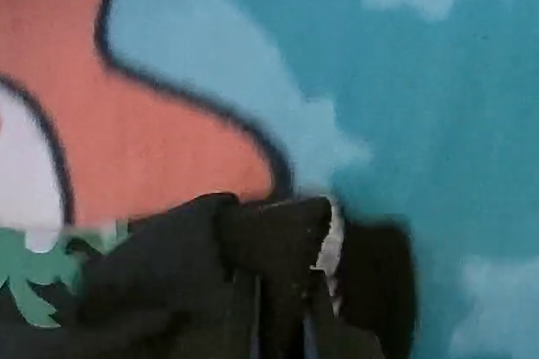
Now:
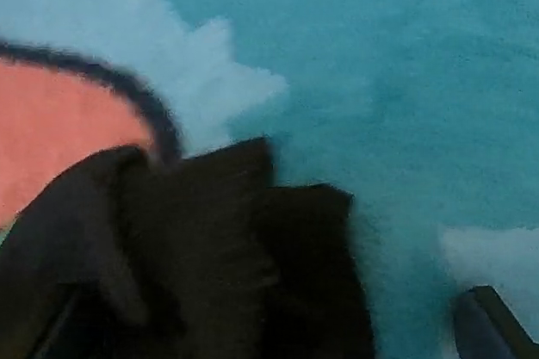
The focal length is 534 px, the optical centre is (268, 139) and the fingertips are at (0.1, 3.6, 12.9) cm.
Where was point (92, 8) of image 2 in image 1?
[227, 64]
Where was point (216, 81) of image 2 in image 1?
[323, 141]
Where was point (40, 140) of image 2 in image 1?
[176, 159]
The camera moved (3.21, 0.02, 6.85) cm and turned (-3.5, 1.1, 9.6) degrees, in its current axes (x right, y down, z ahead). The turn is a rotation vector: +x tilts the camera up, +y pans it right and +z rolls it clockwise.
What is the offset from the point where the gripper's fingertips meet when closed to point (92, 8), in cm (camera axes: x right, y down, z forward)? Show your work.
In image 1: (227, 64)
Lens distortion: too large to triangulate
Depth by eye ≈ 17.9 cm
Right of the camera ≈ -6.3 cm
Down from the camera ≈ -4.7 cm
From the fingertips = (right, down, depth) - fingertips = (-6.3, -4.7, 17.9) - (0.1, 3.6, 12.9) = (-6.4, -8.3, 5.0) cm
Is that point where the fingertips would close? no
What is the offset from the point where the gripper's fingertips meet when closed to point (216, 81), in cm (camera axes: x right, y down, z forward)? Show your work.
In image 1: (323, 141)
Lens distortion: small
Without the rotation = (323, 141) rotated by (3.5, -1.1, -9.6) degrees = (310, 100)
Parallax in x = 310 - 216 = 94 px
Pixels from centre = 310 - 268 = 42 px
Depth = (focal length × move right - pixels from centre × move ahead) / parallax = (534 × 3.21 - 42 × 6.85) / 94 = (1714.14 - 287.7) / 94 = 1426.44 / 94 = 15.2 cm
Right of the camera = (x - centre x) × depth / focal length = (216 - 268) × 15.2 / 534 = -1.5 cm
Down from the camera = (y - centre y) × depth / focal length = (81 - 139) × 15.2 / 534 = -1.7 cm
From the fingertips = (right, down, depth) - fingertips = (-1.5, -1.7, 15.2) - (0.1, 3.6, 12.9) = (-1.6, -5.3, 2.3) cm
Is that point where the fingertips would close? no
